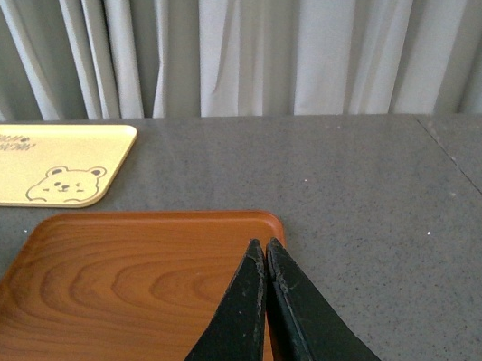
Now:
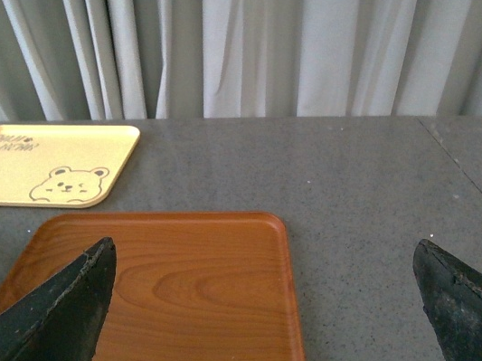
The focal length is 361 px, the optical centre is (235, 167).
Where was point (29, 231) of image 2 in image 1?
[26, 231]
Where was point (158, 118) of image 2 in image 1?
[155, 117]
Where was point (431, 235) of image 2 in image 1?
[428, 233]
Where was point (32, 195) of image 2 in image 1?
[28, 195]
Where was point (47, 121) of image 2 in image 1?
[44, 121]
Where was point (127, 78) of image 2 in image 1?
[124, 77]
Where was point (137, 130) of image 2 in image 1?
[134, 129]
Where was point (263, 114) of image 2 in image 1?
[260, 113]
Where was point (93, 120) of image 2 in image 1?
[90, 120]
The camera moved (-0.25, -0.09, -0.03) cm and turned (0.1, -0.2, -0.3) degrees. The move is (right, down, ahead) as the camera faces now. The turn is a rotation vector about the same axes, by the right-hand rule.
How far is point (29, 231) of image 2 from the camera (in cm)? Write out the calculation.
Same point in image 1: (26, 231)
Lens distortion: small
With the camera's turn undone = (26, 231) rotated by (-0.1, 0.2, 0.3) degrees = (27, 230)
Disparity in x = 27 - 29 = -2 px, too small to triangulate
Estimated depth ≈ 45.7 cm
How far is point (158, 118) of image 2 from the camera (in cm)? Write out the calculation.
Same point in image 1: (155, 117)
Lens distortion: small
With the camera's turn undone = (155, 117) rotated by (-0.1, 0.2, 0.3) degrees = (157, 117)
Disparity in x = 157 - 158 = -1 px, too small to triangulate
Estimated depth ≈ 71.4 cm
